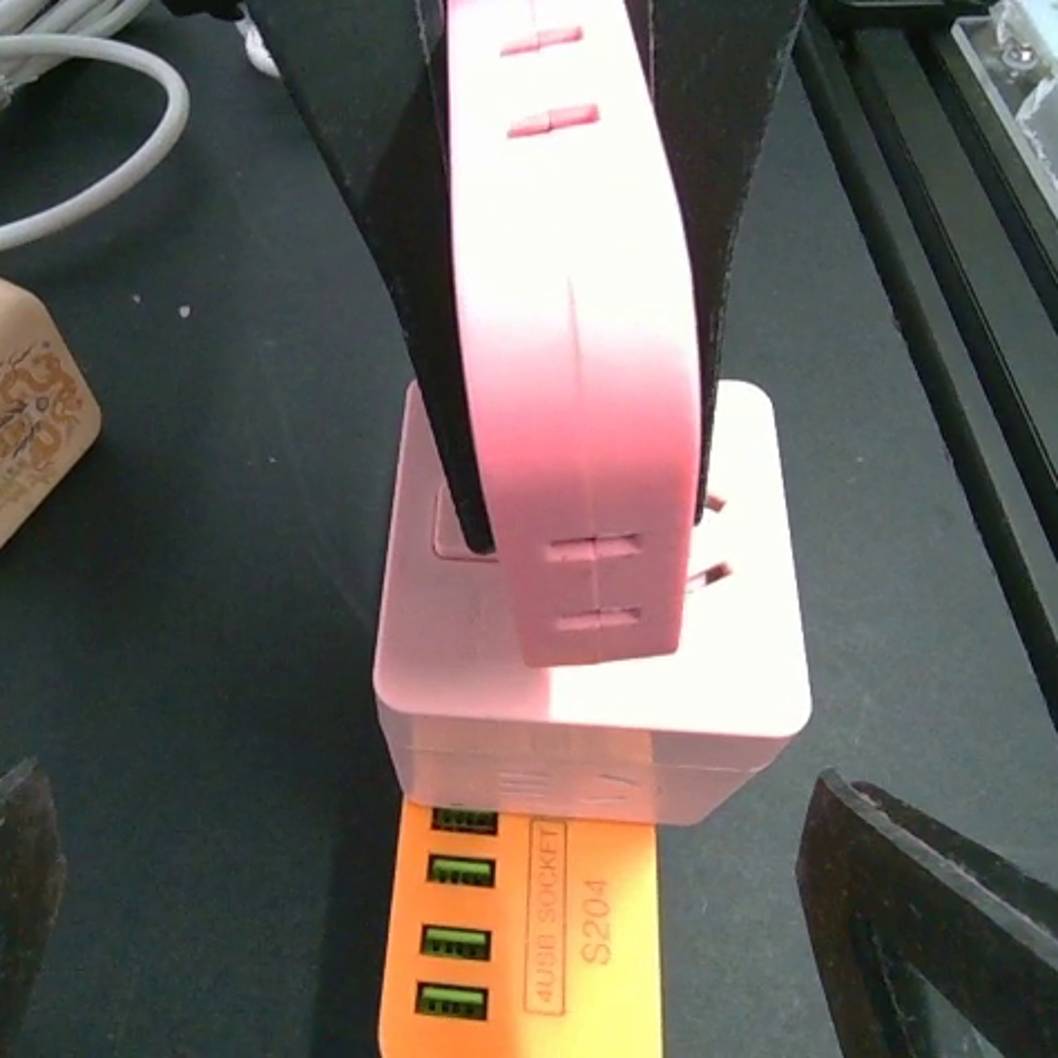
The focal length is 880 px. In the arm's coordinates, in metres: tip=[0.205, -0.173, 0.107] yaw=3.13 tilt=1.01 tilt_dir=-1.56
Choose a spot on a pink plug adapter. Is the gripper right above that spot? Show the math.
Pink plug adapter: at (541, 690)
Going straight down, the gripper lands at: (452, 928)
Offset right in the picture: about 0.014 m
Offset up in the picture: about 0.021 m
Picture right, in the arm's axes = (cos(yaw), sin(yaw)) = (cos(3.13), sin(3.13)) = (-1.000, 0.012)
Picture up, in the arm's axes = (-sin(yaw), cos(yaw)) = (-0.012, -1.000)
Move = offset right * picture right + offset up * picture up = 0.014 * (-1.000, 0.012) + 0.021 * (-0.012, -1.000) = (-0.014, -0.021) m
New position = tip + move = (0.205, -0.173) + (-0.014, -0.021) = (0.191, -0.194) m
Length of the move = sqrt((-0.014)^2 + (-0.021)^2) = 0.025 m
Lined up (within 0.02 m)? 0.025 >= 0.02, so no
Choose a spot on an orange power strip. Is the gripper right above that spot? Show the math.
Orange power strip: at (525, 918)
Going straight down, the gripper lands at: (452, 928)
Offset right in the picture: about 0.013 m
Offset up in the picture: about 0.002 m
Picture right, in the arm's axes = (cos(yaw), sin(yaw)) = (cos(3.13), sin(3.13)) = (-1.000, 0.012)
Picture up, in the arm's axes = (-sin(yaw), cos(yaw)) = (-0.012, -1.000)
Move = offset right * picture right + offset up * picture up = 0.013 * (-1.000, 0.012) + 0.002 * (-0.012, -1.000) = (-0.013, -0.002) m
New position = tip + move = (0.205, -0.173) + (-0.013, -0.002) = (0.192, -0.175) m
Length of the move = sqrt((-0.013)^2 + (-0.002)^2) = 0.013 m
Lined up (within 0.02 m)? 0.013 < 0.02, so yes
